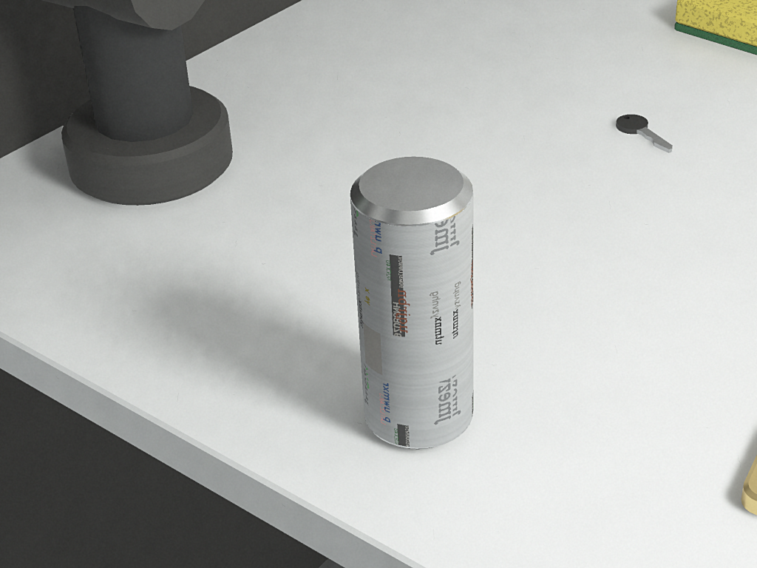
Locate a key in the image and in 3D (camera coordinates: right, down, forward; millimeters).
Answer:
(642,129), at (173, -102, 848)

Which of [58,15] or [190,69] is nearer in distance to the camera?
[58,15]

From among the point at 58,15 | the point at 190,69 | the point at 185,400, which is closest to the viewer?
the point at 185,400

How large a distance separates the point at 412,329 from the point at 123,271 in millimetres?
243

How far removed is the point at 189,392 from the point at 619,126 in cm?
36.0

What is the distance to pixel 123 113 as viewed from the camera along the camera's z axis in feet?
2.584

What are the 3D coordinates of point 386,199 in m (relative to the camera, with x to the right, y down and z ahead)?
(0.003, -0.036, 0.544)

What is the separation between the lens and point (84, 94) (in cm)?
90.0

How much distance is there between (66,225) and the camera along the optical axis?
0.789 meters

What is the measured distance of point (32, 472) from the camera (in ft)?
3.234

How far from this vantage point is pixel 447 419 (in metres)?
0.602

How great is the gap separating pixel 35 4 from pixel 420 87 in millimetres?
268

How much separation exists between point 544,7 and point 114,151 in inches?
15.62

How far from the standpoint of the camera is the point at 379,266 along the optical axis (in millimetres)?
552

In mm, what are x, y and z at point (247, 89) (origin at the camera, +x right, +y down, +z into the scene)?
(-94, -139, 926)

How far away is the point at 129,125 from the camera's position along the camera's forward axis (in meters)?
0.791

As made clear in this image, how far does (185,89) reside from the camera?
806 millimetres

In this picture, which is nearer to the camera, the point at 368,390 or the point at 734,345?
the point at 368,390
